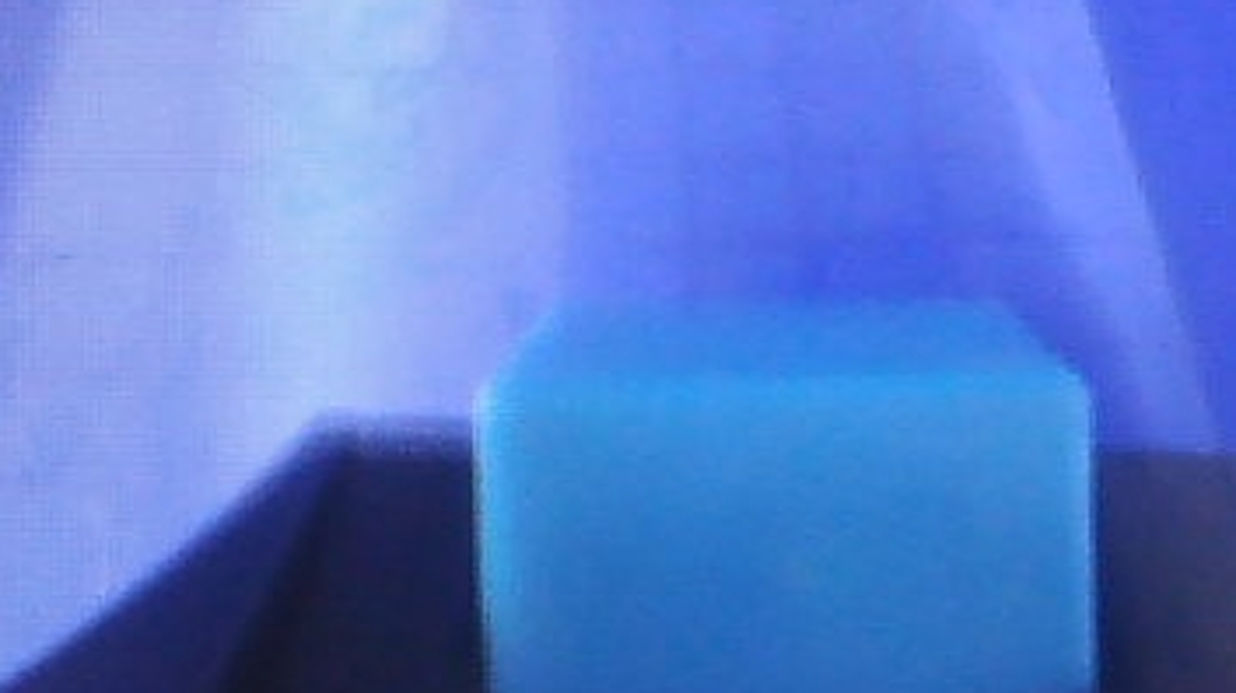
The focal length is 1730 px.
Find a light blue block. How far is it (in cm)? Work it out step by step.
Position in the image: (789, 575)
Endpoints: (491, 647), (1093, 637)
Span in the image = sqrt((1093 - 491)^2 + (647 - 637)^2) = 602 px
Real span ≈ 3.3 cm
Depth = focal length * real span / span in the image = 1730 * 3.3 / 602 = 9.5 cm
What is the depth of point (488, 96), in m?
0.470
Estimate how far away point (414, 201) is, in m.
0.444
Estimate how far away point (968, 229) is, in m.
0.452
